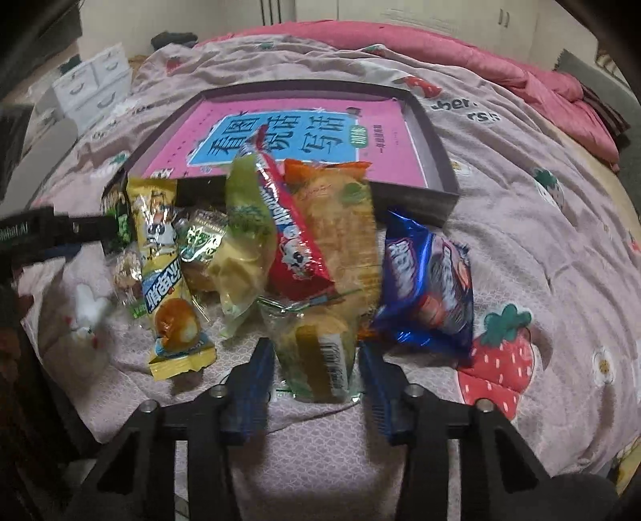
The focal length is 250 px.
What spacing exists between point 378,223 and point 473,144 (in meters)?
0.193

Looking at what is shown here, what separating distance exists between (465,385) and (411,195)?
0.121 metres

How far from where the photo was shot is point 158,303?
10.1cm

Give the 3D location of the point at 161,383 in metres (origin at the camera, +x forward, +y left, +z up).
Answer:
(0.114, 0.091, -0.060)

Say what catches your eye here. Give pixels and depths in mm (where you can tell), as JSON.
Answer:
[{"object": "barcode", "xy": [332, 360], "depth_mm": 95}, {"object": "red packet", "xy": [289, 225], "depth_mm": 108}, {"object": "shallow dark box", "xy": [437, 132]}, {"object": "yellow packet", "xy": [164, 265], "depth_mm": 105}, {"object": "blue biscuit pack", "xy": [429, 281], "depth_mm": 102}, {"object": "rolled pink duvet", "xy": [521, 76]}]

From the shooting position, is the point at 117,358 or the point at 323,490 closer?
the point at 323,490

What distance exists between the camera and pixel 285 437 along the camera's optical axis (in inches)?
4.07

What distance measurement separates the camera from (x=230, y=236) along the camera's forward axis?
0.118 m

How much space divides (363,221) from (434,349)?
74mm

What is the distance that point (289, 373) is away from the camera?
0.107m

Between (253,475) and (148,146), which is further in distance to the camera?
(148,146)

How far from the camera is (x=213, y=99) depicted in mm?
269

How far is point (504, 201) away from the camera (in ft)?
0.553

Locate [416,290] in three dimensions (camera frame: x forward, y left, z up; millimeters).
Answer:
(100, -42, -4)

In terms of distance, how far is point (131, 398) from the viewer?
108mm

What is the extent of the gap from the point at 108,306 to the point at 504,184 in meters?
0.390

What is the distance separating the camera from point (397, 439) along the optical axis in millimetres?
63

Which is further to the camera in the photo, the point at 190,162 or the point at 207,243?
the point at 190,162
